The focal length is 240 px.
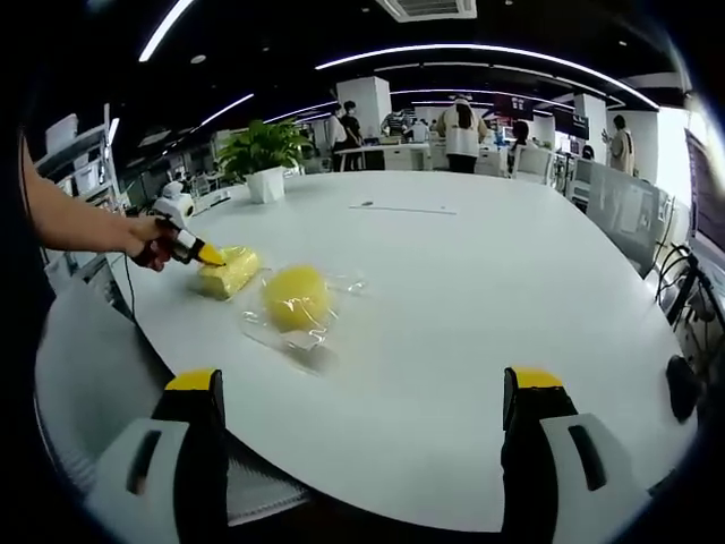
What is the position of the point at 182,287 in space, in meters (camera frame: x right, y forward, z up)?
(-0.363, 0.376, -0.038)

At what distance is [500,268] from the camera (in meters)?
0.320

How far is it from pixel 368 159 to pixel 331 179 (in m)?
2.885

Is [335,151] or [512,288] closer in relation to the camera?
[512,288]

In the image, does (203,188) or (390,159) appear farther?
(203,188)

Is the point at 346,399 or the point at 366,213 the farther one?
the point at 366,213

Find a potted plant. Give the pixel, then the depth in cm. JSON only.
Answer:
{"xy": [263, 155], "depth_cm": 73.4}

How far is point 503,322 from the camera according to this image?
0.758 ft

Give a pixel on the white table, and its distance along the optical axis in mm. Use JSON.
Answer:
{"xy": [476, 295], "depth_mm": 278}

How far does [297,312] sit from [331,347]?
0.176 feet

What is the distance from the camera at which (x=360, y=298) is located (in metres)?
0.301

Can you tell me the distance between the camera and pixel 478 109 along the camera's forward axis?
15.814ft

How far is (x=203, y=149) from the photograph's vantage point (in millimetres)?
4678

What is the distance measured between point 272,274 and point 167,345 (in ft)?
0.696

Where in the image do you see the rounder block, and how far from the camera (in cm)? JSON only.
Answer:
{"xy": [296, 297], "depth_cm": 25.2}

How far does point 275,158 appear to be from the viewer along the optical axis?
2.482 feet

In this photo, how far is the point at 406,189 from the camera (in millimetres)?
749

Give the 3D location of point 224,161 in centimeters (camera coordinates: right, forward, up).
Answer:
(-53.1, 73.1, 40.7)

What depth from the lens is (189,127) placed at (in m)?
3.997

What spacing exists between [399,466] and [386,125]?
14.333 ft
